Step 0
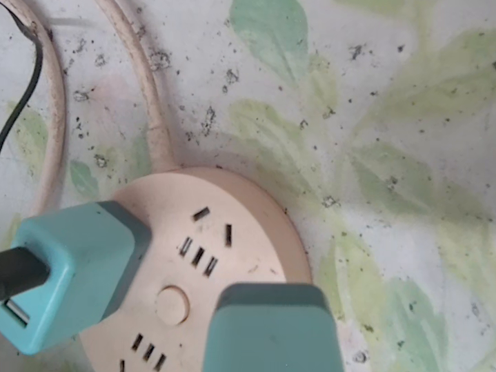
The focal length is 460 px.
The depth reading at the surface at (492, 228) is 6.6 inches.
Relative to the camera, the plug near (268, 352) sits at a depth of 3.4 inches.
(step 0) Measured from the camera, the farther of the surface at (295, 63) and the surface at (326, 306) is the surface at (295, 63).
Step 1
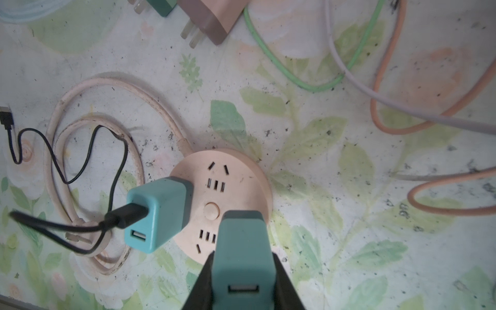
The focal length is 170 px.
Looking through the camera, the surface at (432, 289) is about 5.6 inches away.
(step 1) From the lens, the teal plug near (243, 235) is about 3.3 inches away.
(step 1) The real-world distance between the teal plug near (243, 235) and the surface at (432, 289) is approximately 7.0 inches.
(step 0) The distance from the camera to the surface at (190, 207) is 7.2 inches.
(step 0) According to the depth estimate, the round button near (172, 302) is 7.4 inches from the camera.
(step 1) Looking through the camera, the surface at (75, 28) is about 7.9 inches away.
